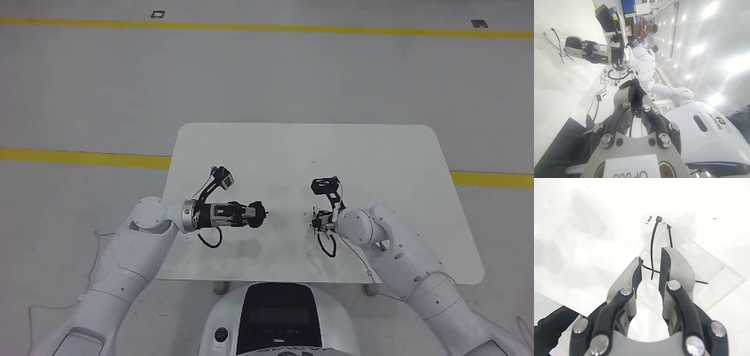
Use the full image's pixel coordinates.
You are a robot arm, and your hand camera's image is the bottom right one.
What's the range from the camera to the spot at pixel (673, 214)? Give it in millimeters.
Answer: Depth: 144 mm.
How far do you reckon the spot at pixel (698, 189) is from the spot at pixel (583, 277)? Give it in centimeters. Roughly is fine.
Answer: It's about 22 cm.
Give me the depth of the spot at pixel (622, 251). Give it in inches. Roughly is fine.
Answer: I'd say 7 in.
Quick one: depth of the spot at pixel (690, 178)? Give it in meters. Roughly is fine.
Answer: Maybe 0.13 m.
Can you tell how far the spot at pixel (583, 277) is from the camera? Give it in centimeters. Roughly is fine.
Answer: 23 cm, roughly.
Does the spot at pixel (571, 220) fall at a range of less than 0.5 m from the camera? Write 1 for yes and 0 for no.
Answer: 1
